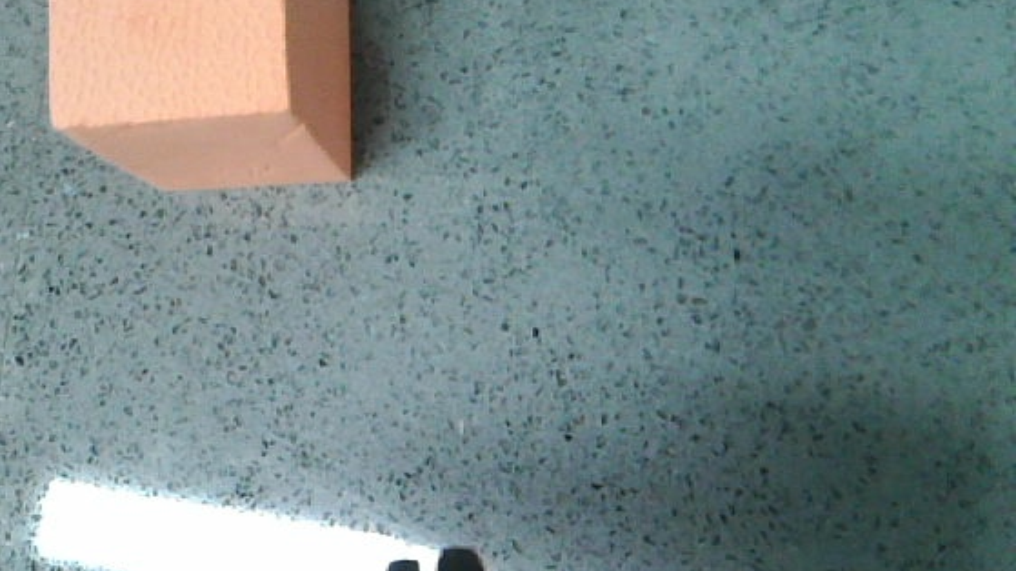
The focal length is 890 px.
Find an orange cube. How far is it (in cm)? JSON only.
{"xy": [202, 73], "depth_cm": 21.3}
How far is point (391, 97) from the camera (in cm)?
27.0
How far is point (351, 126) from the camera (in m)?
0.269
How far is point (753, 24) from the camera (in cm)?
25.5
